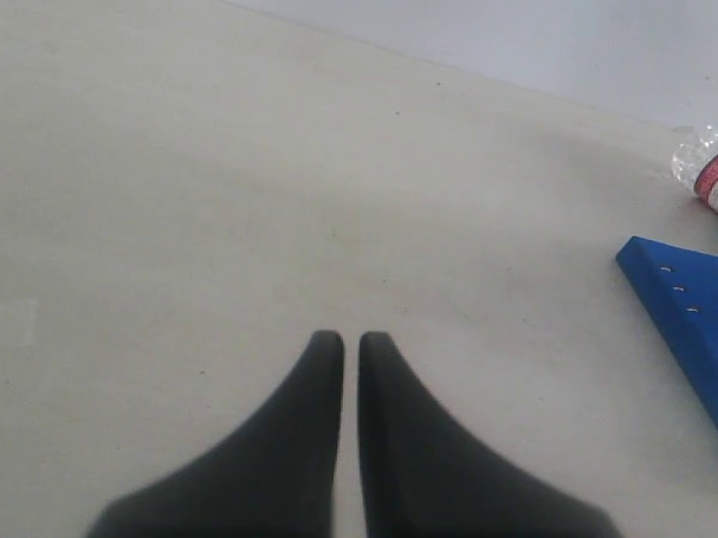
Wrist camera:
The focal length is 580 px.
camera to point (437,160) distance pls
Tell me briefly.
The distance from the camera to point (437,160) is 487 mm.

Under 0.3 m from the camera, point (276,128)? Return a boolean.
false

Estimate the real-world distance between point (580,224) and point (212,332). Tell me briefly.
distance from point (580,224) to point (212,332) is roughly 309 mm

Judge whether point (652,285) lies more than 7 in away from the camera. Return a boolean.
true

